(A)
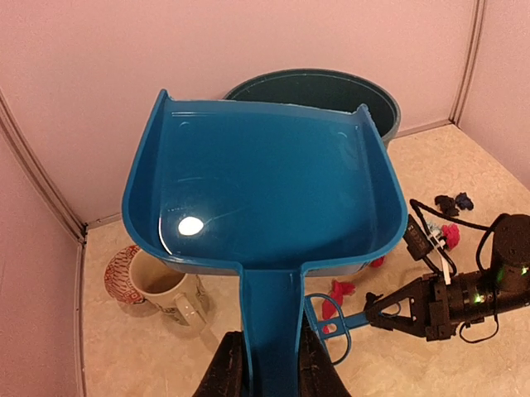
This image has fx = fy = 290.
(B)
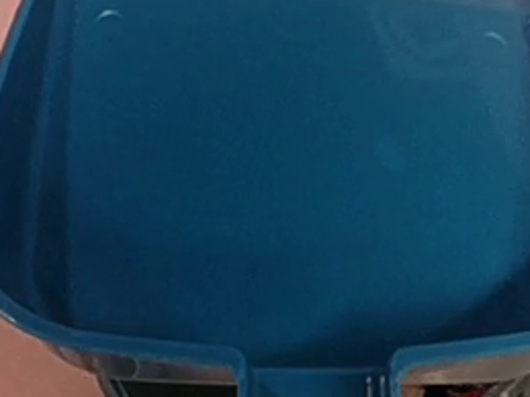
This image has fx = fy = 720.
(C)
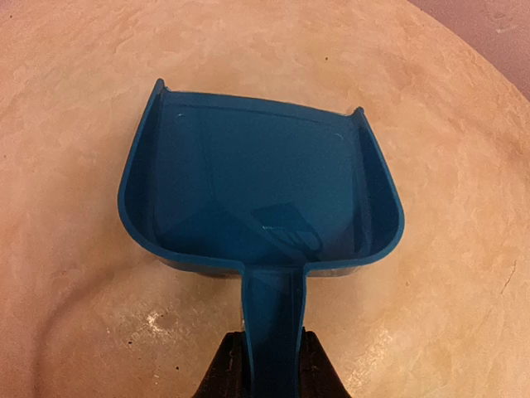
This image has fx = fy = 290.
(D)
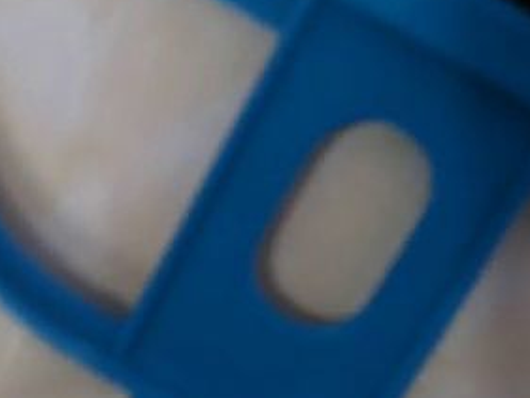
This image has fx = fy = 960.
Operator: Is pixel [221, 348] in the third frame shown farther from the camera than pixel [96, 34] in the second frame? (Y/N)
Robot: N
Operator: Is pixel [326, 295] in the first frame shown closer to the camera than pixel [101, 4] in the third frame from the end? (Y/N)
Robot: N
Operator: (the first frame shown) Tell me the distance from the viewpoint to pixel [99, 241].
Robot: About 58.9 centimeters
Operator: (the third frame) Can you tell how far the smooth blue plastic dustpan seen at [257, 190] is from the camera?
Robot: About 13.4 centimeters
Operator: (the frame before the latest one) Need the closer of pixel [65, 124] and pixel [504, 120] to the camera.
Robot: Pixel [65, 124]
